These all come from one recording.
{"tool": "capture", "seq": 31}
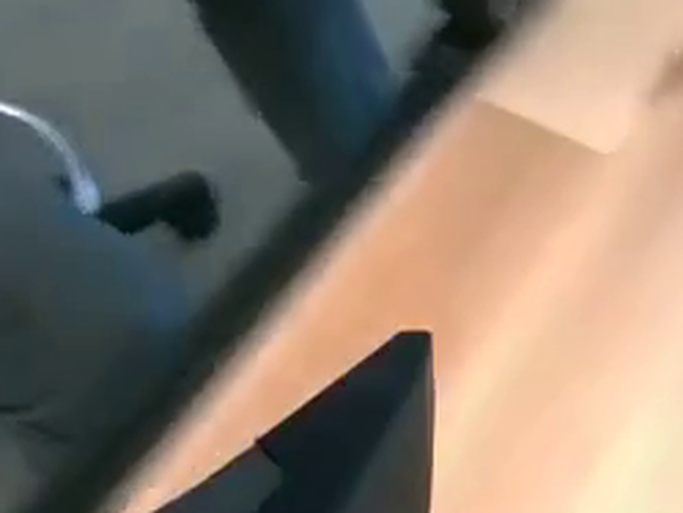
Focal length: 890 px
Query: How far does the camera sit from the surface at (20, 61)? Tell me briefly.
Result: Depth: 139.3cm.
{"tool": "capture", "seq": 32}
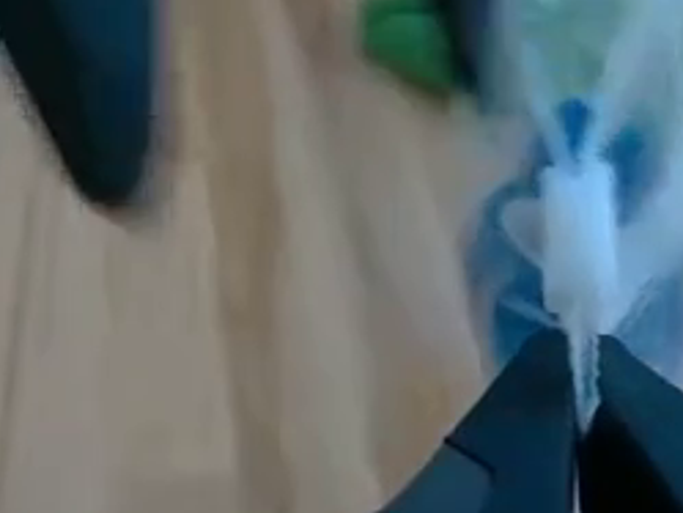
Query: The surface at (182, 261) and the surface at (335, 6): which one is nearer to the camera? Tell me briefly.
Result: The surface at (182, 261), it seems.
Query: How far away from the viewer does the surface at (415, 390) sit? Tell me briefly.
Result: 30.9cm from the camera.
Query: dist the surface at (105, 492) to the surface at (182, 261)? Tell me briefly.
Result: They're about 9.3cm apart.
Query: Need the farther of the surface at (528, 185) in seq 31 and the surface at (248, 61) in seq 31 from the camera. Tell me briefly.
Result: I'd go with the surface at (248, 61) in seq 31.
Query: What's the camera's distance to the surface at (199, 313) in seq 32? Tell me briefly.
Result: I'd estimate 34.4cm.
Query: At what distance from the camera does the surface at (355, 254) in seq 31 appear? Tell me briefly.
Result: Close to 26.0cm.
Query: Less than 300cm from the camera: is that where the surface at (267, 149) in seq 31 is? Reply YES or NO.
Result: YES.
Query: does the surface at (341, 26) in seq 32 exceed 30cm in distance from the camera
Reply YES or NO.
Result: YES.
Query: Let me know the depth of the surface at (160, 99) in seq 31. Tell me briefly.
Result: The surface at (160, 99) in seq 31 sits about 131.5cm away.
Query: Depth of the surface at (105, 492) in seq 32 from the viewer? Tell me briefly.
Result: Looks like 30.7cm.
